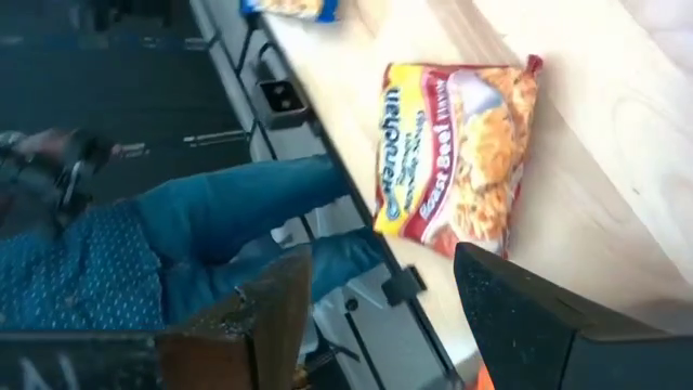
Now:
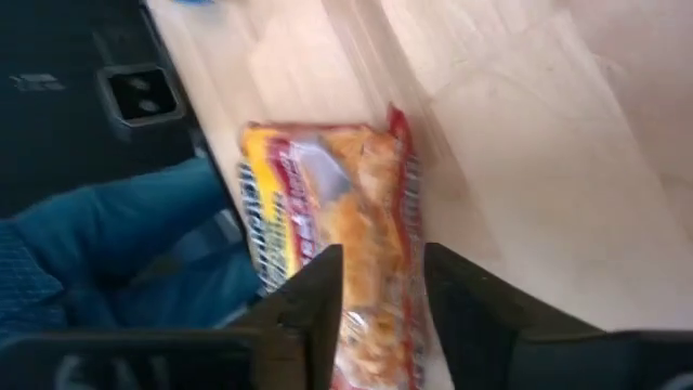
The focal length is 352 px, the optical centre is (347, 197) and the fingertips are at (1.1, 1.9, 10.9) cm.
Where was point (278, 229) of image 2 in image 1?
[416, 138]
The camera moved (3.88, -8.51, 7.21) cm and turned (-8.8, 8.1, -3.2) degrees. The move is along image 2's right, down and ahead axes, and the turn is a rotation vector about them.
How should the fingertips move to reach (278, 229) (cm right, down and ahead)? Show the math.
Same point in image 1: (416, 138)
Lens distortion: small
Corrected for the turn = (416, 138) rotated by (8.8, -8.1, 3.2) degrees = (372, 85)
Disparity in y = 85 − 229 = -144 px
Pixels from centre = 85 − 197 = -112 px
Depth = (focal length × move down − pixels from centre × move ahead) ÷ disparity = (352 × (-8.51) − (-112) × 7.21) ÷ (-144) = (-2995.52 − (-807.52)) ÷ (-144) = -2188 ÷ (-144) = 15.2 cm
Right of the camera = (x − centre x) × depth ÷ focal length = (278 − 347) × 15.2 ÷ 352 = -3.0 cm
Down from the camera = (y − centre y) × depth ÷ focal length = (229 − 197) × 15.2 ÷ 352 = 1.4 cm
Offset = (right, down, depth) − fingertips = (-3.0, 1.4, 15.2) − (1.1, 1.9, 10.9) = (-4.1, -0.5, 4.3) cm
Between the fingers? no
